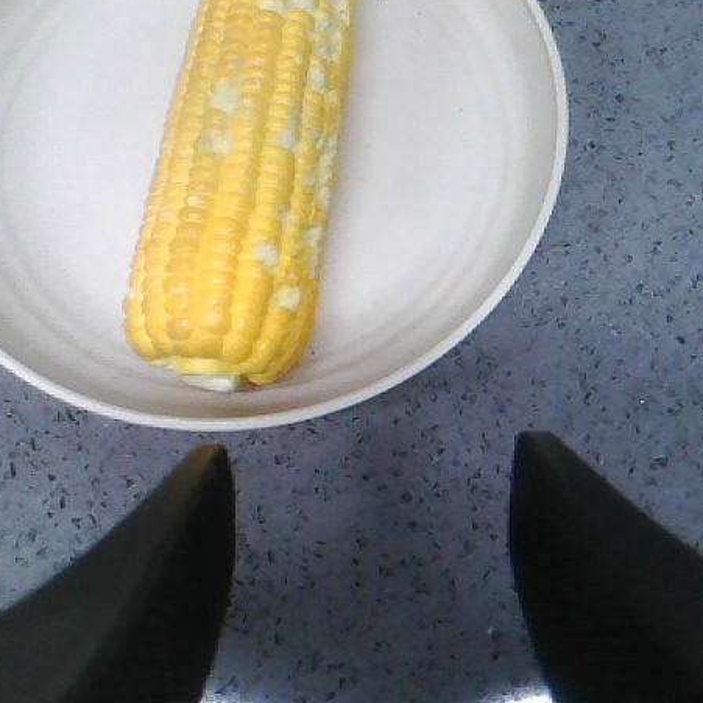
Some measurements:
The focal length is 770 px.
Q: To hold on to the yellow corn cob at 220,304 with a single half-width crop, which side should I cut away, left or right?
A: right
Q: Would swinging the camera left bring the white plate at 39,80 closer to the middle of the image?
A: yes
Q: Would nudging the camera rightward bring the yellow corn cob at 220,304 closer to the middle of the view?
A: no
